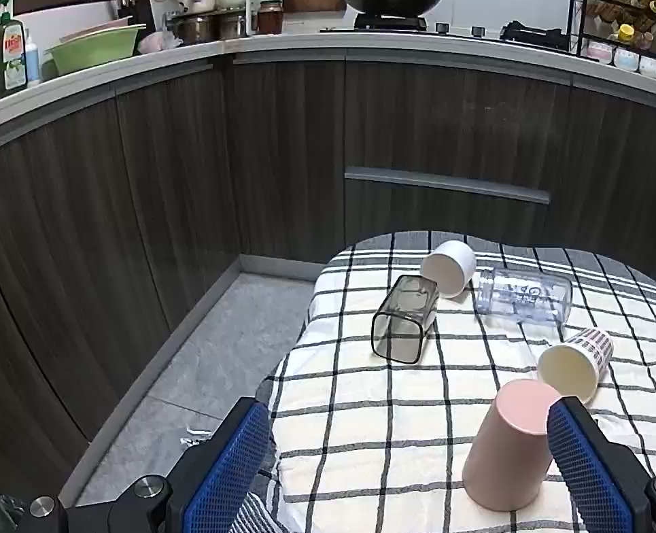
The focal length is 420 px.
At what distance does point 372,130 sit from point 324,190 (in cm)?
24.3

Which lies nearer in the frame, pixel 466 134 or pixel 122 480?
pixel 122 480

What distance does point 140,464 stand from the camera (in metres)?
0.872

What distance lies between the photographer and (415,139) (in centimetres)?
109.0

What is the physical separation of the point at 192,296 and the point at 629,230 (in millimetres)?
1324

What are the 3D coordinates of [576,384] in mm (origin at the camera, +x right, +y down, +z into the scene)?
(258, 124, 370)

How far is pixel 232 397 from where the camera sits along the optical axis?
3.491 ft

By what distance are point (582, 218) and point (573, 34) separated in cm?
70.3

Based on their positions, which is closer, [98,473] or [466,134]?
[98,473]

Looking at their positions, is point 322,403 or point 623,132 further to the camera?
point 623,132

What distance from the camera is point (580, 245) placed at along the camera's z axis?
1071mm

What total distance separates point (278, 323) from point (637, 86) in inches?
49.27

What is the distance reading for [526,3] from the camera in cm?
120.8

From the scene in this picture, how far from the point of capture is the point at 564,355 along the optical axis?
377 millimetres

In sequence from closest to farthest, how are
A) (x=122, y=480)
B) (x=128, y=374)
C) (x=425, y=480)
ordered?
(x=425, y=480) < (x=122, y=480) < (x=128, y=374)

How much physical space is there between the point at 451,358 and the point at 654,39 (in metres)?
1.366

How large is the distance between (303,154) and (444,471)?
1.039 meters

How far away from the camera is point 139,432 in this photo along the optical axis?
95.5cm

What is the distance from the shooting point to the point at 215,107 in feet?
3.828

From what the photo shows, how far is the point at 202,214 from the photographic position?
122.1 centimetres

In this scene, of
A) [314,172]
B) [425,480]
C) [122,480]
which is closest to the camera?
[425,480]

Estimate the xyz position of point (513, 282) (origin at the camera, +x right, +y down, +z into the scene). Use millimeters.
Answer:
(233, 19, 491)

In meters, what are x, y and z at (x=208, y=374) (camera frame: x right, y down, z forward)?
(-0.349, 0.298, 1.133)
